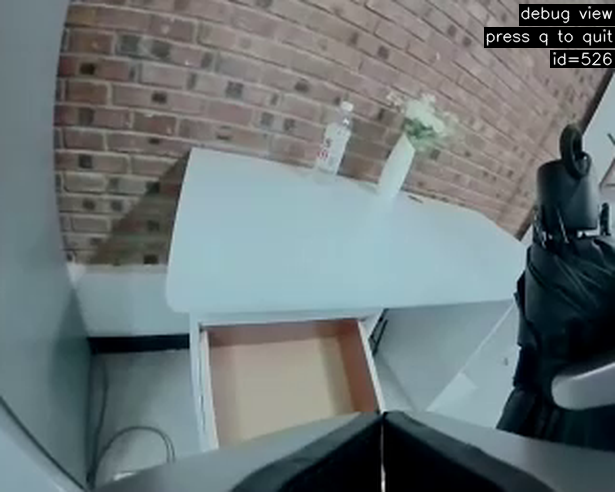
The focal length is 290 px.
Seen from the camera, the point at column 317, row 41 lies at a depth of 70 centimetres.
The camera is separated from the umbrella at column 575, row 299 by 12 centimetres.
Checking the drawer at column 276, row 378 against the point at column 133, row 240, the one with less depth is the drawer at column 276, row 378.
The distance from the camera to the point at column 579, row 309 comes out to 12 centimetres.
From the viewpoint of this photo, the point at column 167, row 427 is 78 centimetres away.
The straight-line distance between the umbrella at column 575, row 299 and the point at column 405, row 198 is 89 centimetres.
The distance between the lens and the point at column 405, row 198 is 96 centimetres.
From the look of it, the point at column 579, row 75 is 95 centimetres from the camera.
